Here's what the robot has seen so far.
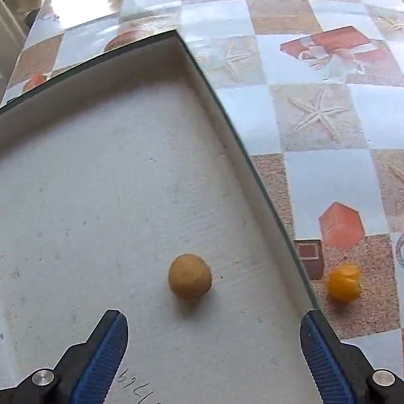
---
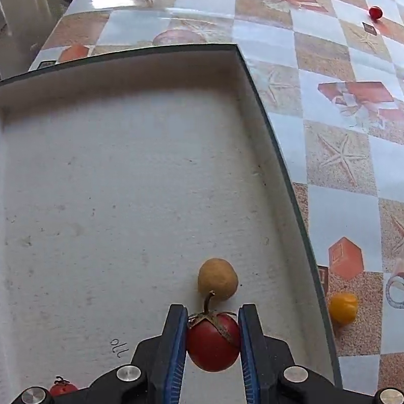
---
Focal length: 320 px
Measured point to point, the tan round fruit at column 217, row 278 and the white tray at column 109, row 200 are 9.2 cm apart.
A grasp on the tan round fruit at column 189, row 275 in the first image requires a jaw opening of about 2.4 cm.
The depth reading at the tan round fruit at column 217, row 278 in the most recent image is 17.7 cm.
